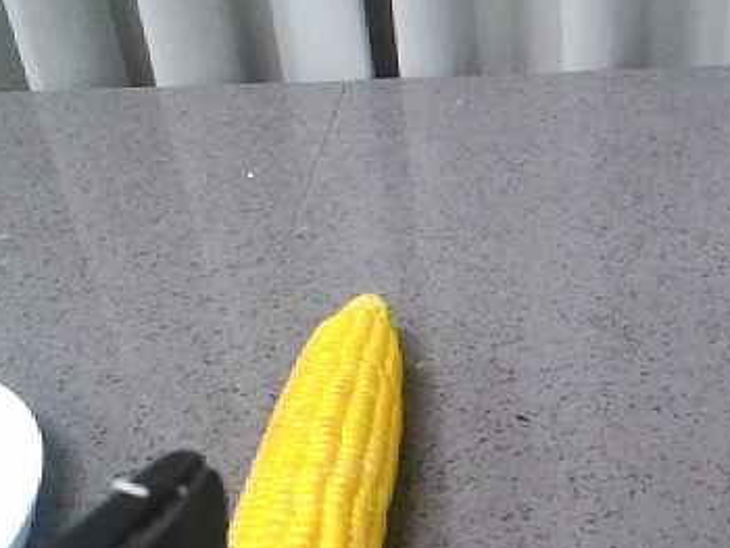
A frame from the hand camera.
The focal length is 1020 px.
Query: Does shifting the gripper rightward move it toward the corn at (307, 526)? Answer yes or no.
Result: No.
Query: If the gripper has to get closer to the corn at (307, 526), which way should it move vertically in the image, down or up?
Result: Down.
